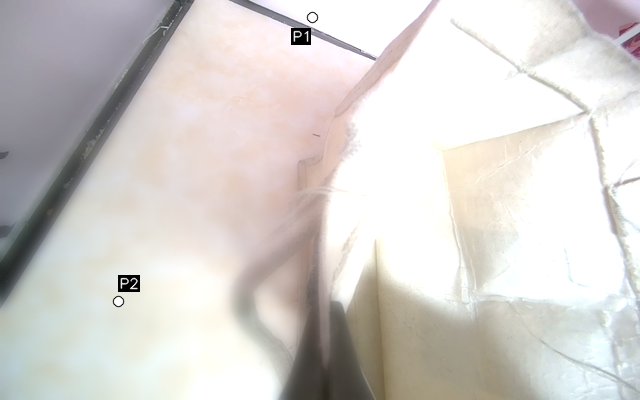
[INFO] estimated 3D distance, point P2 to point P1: 560 millimetres
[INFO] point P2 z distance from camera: 243 millimetres
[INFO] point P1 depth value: 481 millimetres
